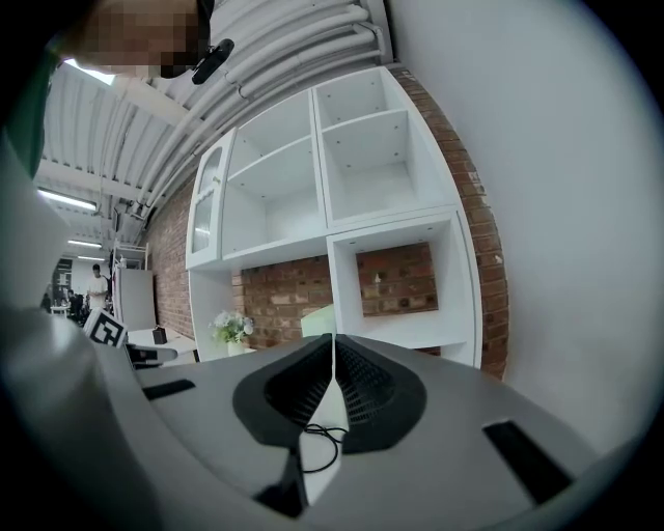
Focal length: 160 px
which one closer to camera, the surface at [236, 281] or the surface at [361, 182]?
The surface at [361, 182].
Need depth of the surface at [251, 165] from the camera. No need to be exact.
480mm.
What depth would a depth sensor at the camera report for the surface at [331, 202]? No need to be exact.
368mm.
